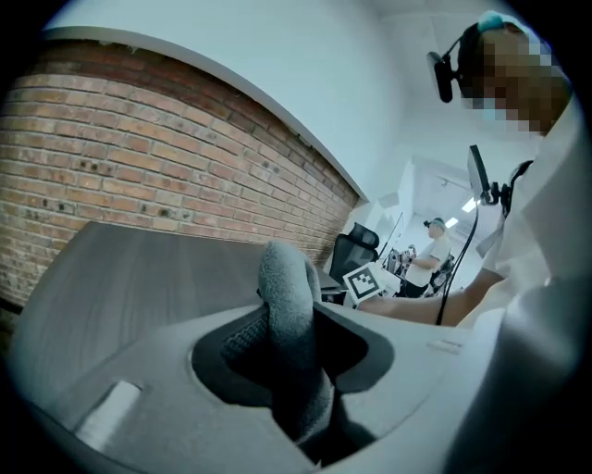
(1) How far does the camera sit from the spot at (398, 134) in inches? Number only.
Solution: 44.2
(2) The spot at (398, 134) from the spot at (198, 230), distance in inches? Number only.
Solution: 78.2
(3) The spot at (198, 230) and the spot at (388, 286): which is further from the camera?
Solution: spot at (388, 286)
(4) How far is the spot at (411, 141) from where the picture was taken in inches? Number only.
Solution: 41.0
